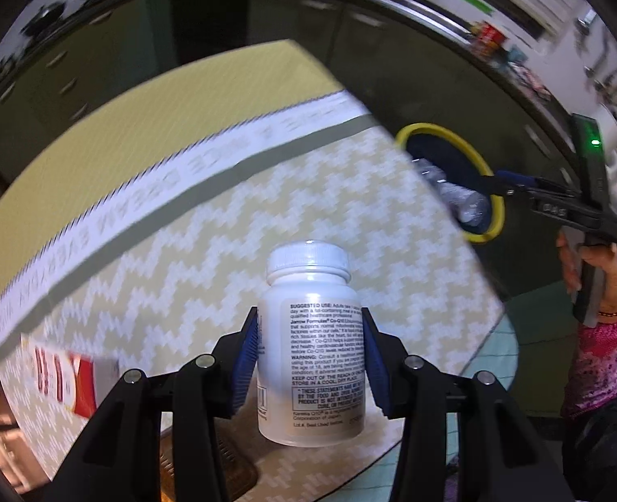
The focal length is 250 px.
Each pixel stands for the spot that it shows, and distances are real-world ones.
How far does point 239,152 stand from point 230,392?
0.715ft

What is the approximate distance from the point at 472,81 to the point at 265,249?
28.93 inches

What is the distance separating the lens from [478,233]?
0.357m

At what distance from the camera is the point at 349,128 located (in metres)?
0.264

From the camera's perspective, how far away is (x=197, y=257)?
0.612ft

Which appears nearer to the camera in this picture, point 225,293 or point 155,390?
point 155,390

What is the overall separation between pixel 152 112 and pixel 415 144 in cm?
41.2

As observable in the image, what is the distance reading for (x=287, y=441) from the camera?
0.074 meters

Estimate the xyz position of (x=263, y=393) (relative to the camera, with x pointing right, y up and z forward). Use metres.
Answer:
(-0.018, -0.055, 0.086)

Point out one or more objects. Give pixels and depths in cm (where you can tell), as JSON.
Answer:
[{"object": "red-and-white carton", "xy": [75, 377]}, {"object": "worktop", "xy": [229, 230], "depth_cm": 19.9}, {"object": "white pill bottle", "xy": [311, 353], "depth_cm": 8.4}]

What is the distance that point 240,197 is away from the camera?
21.1 centimetres

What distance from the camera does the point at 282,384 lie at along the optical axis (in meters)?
0.081

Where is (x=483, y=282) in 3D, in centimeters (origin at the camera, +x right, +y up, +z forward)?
(19.2, -3.4, 22.5)

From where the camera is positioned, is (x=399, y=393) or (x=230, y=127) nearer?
(x=399, y=393)

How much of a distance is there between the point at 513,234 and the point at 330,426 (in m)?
1.052

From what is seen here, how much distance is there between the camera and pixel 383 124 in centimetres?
79.8

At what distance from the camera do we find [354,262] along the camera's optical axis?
0.208 m

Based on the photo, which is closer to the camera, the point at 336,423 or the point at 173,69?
the point at 336,423
